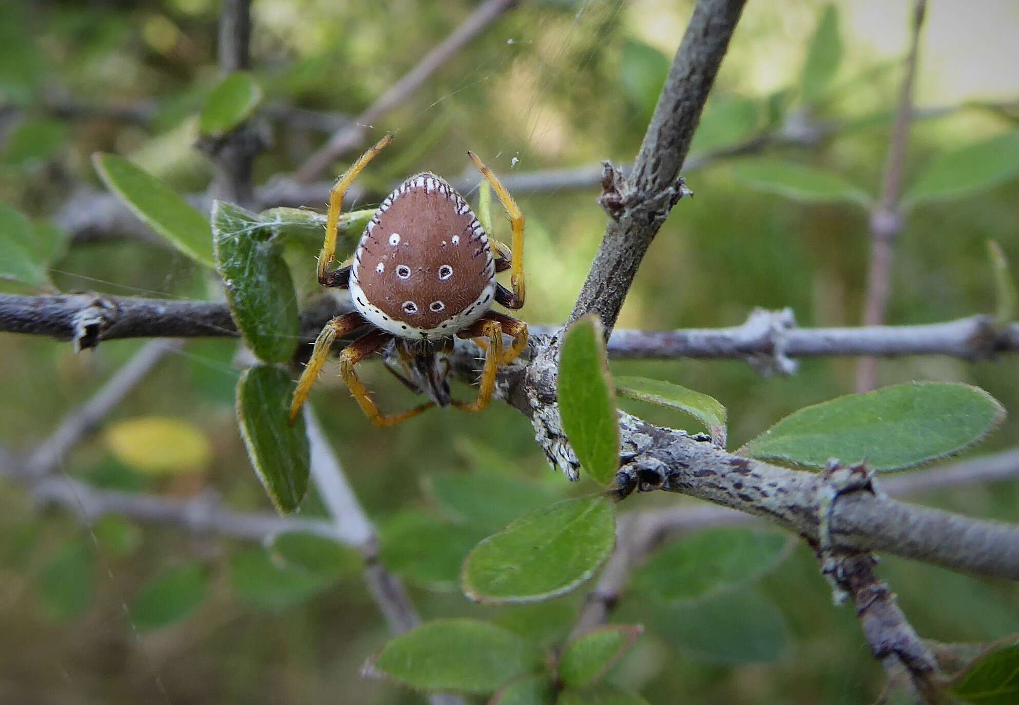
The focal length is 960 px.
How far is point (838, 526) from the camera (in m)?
0.047
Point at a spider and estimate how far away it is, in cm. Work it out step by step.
Position in the image: (420, 290)
Opposite edges: (381, 424), (467, 153)
Size in pixels = sqrt((467 - 381)^2 + (424 - 153)^2) = 284 px
True size ≈ 1.8 cm
Distance = focal length * true size / size in pixels = 960 * 1.8 / 284 = 6.1 cm
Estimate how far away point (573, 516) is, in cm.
5.2
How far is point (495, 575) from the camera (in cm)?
5.1
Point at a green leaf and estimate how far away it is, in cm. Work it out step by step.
Position in the image: (883, 427)
Opposite edges: (740, 450), (1003, 409)
Size in pixels = sqrt((1003 - 740)^2 + (450 - 409)^2) = 266 px
True size ≈ 1.5 cm
Distance = focal length * true size / size in pixels = 960 * 1.5 / 266 = 5.4 cm
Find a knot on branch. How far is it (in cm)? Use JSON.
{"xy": [637, 200], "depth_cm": 4.9}
